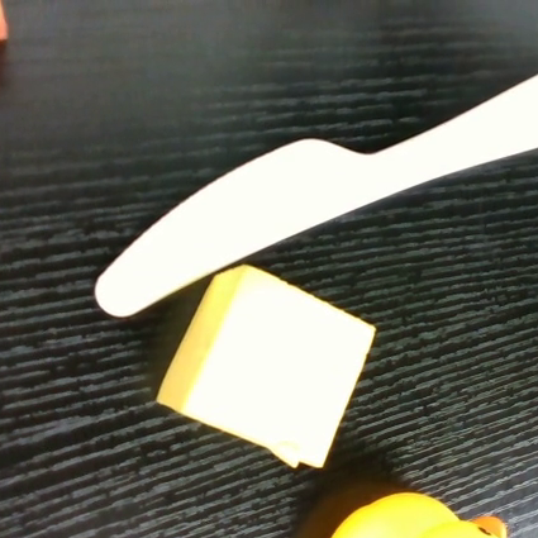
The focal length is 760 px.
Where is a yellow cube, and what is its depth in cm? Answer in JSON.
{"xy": [267, 361], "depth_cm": 16.8}
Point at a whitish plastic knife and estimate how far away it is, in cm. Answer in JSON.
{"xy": [306, 182], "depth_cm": 20.8}
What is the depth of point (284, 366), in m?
0.169
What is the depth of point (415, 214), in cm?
22.9
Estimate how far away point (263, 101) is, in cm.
21.1
